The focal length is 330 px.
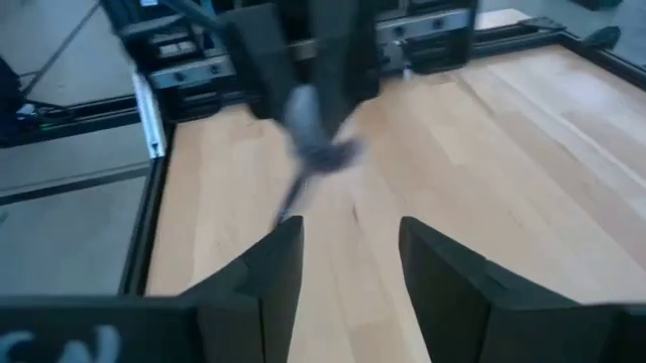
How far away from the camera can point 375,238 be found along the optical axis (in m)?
0.354

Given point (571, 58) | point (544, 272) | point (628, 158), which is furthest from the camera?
point (571, 58)

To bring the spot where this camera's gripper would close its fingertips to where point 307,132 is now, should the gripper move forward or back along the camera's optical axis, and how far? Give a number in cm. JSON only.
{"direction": "forward", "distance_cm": 1.9}

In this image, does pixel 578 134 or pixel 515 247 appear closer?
pixel 515 247

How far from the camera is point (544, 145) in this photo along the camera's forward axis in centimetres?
43.8

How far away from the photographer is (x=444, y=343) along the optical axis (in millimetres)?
75

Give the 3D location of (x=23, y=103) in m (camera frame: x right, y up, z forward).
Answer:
(-0.494, 0.131, 0.532)

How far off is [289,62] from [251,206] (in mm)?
278

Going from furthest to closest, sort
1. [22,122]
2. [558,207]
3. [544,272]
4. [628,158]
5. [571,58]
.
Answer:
[571,58]
[22,122]
[628,158]
[558,207]
[544,272]

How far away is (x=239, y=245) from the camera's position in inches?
14.25

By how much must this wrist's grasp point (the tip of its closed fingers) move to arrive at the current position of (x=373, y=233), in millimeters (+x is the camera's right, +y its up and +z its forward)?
(45, -38, 251)

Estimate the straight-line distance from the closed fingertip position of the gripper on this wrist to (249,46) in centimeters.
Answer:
10.3

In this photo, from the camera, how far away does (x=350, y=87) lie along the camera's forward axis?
0.147m

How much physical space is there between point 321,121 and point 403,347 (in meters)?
0.231

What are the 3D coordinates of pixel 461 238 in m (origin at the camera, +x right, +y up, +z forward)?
(0.147, -0.060, 0.346)

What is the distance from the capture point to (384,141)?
0.469 metres

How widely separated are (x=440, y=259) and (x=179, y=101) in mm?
571

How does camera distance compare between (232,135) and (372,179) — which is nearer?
(372,179)

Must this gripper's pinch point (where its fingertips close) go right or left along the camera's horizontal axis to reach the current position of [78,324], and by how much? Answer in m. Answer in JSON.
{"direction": "left", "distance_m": 0.036}

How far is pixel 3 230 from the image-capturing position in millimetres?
1188

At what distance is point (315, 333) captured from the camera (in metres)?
0.289

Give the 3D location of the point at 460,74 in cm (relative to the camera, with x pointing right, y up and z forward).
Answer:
(24.7, 19.5, 58.4)

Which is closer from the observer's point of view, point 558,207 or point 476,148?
point 558,207

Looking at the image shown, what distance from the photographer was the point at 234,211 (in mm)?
398

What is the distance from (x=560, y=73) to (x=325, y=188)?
0.478m

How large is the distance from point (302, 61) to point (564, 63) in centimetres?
64.5

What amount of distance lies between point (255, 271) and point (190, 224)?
1.162 ft
